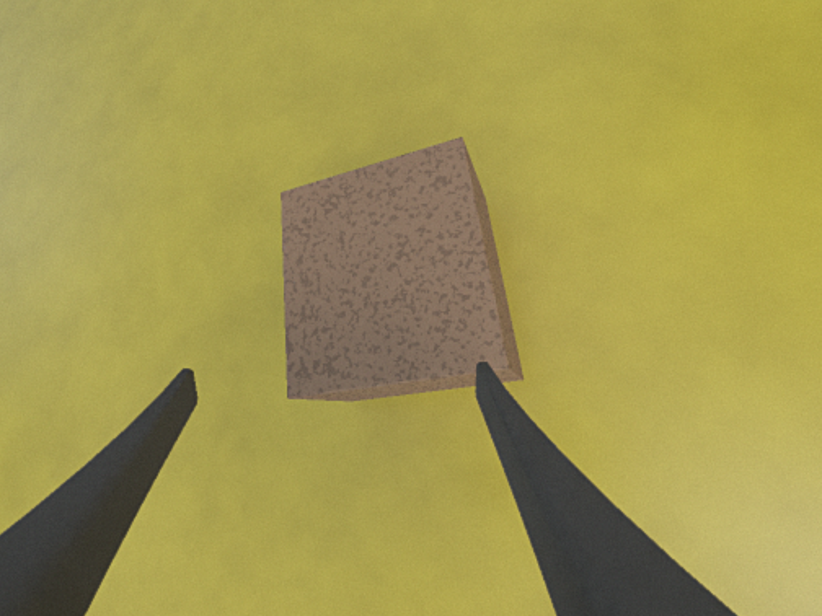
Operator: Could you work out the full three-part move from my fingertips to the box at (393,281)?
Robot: 2.1 centimetres to the right / 0.2 centimetres up / 7.2 centimetres forward
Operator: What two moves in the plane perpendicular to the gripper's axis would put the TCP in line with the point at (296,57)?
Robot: 4.6 centimetres to the left / 10.8 centimetres up
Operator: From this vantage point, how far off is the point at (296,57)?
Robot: 36.8 centimetres
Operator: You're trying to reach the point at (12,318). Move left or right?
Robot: left
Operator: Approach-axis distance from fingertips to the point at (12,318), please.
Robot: 25.6 centimetres
